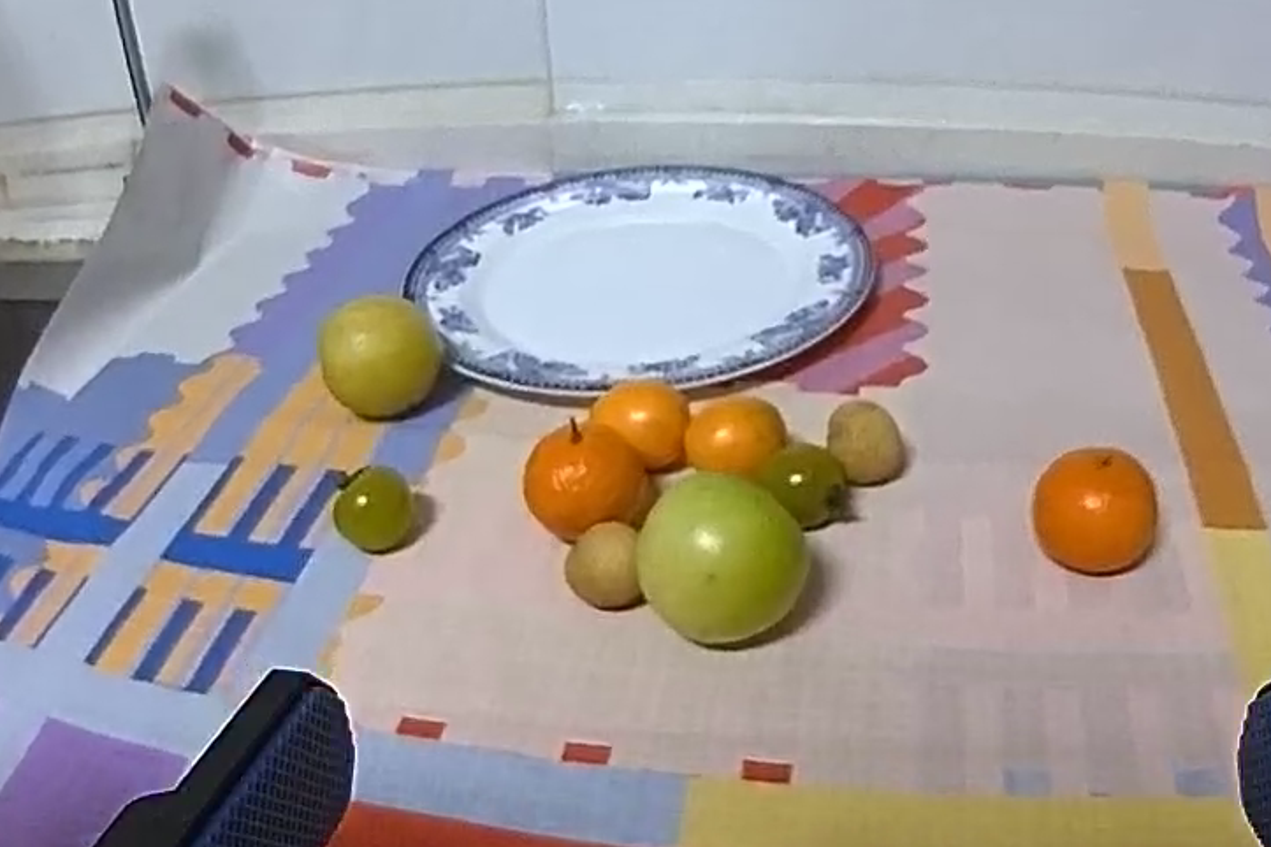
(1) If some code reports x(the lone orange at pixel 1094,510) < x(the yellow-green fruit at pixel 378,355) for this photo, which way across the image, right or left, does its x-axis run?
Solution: left
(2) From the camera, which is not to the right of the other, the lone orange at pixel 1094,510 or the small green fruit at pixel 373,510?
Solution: the small green fruit
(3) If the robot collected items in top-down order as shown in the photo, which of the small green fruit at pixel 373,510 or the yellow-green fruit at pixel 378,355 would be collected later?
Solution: the small green fruit
